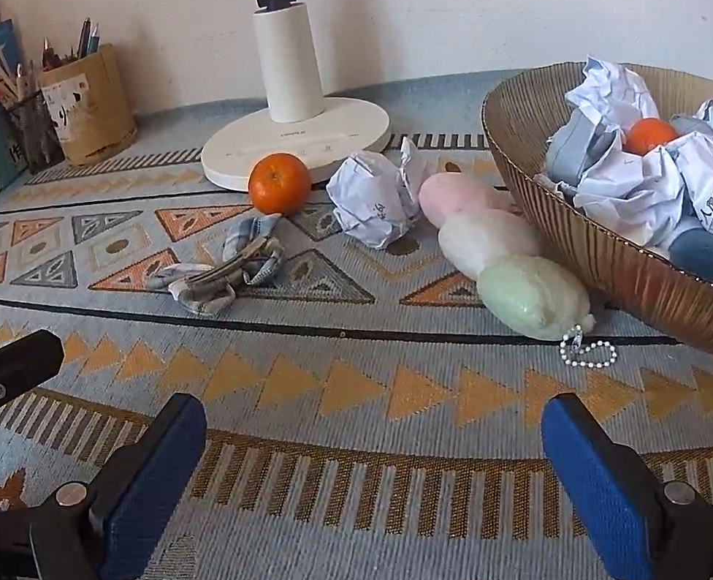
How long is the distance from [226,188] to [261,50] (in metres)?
0.12

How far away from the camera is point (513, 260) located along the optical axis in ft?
0.58

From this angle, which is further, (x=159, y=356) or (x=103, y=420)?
(x=159, y=356)

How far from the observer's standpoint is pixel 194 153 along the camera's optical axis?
393 millimetres

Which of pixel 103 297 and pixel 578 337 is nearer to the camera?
pixel 578 337

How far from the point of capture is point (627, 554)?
6.1cm

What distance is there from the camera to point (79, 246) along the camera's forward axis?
30.1cm

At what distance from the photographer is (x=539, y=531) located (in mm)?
125

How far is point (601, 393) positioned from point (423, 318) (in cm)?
8.7

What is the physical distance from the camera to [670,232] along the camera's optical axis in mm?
161

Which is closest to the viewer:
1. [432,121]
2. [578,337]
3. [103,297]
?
[578,337]

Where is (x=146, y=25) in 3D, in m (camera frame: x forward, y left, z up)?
(0.398, 0.236, 0.290)

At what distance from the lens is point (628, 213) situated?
0.512 feet

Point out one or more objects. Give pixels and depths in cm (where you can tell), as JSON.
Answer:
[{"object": "bow", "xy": [220, 268], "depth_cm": 22.9}, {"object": "bowl", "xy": [695, 298], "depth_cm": 10.8}, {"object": "plush string", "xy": [505, 261]}]

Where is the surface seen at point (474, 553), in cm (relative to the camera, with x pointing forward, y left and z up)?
(12.5, -3.7, -8.5)

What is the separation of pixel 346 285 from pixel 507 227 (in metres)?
0.09

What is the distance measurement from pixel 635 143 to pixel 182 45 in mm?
442

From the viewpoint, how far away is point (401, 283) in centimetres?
22.5
